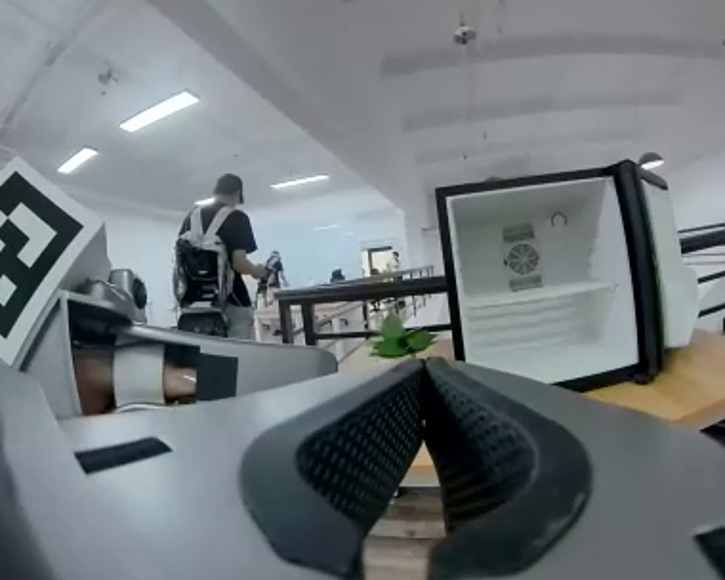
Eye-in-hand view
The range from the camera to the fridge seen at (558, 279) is 65 centimetres.
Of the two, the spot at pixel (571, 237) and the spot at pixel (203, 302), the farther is the spot at pixel (203, 302).
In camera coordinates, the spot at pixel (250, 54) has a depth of 110 centimetres.
